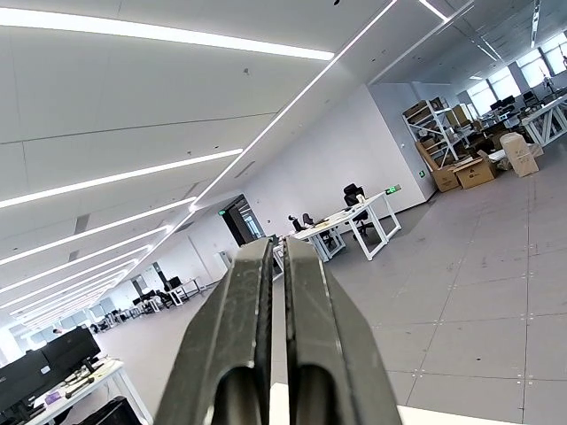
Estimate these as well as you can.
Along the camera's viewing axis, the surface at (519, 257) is 1.99 meters out.
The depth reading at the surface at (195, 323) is 0.06 meters.
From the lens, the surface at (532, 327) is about 1.37 meters away.
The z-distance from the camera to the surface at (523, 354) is 1.25 meters.
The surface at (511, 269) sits 1.90 meters from the camera.
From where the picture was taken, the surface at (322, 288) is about 0.06 meters away.
